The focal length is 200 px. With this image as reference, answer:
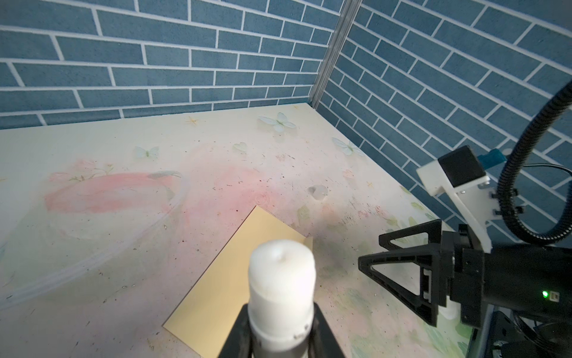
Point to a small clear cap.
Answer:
(319,191)

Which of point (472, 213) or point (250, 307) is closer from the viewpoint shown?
point (250, 307)

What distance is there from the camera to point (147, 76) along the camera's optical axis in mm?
429

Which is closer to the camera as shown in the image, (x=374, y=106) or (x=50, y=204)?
(x=50, y=204)

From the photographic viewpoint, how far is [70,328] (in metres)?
0.217

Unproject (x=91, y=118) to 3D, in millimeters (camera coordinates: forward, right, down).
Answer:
(420, -393, -153)

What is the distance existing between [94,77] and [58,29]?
0.072 m

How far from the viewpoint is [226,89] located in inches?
21.97

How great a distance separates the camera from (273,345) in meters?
0.073

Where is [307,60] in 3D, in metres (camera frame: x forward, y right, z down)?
(0.663, 0.097, -0.419)

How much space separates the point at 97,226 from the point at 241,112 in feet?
1.409

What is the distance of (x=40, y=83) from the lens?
34.4 centimetres

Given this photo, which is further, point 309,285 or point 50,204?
point 50,204

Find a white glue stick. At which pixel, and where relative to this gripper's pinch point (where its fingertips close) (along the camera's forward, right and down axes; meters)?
(281, 279), offset (-0.026, 0.002, -0.025)

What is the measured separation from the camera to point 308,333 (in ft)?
0.250

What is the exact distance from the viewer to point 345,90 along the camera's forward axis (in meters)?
0.711

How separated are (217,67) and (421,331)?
66.8cm

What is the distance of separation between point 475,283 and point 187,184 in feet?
1.324

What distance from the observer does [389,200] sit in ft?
1.761
